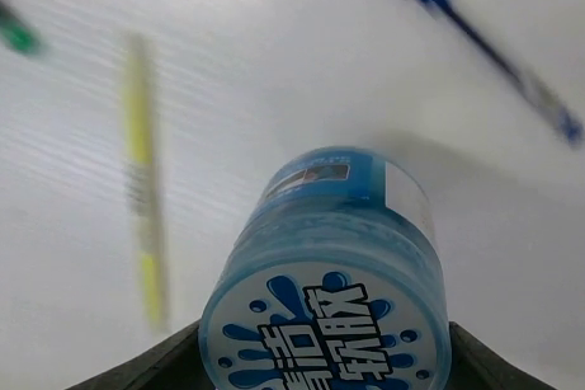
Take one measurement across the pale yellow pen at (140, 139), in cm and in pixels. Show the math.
Actual size ~ 14.9 cm
Edge pixels: (133, 33), (155, 329)
Size in pixels = sqrt((155 - 133)**2 + (329 - 33)**2) = 297 px
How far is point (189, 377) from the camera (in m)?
0.118
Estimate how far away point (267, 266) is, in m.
0.109
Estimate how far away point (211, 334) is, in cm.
12.1
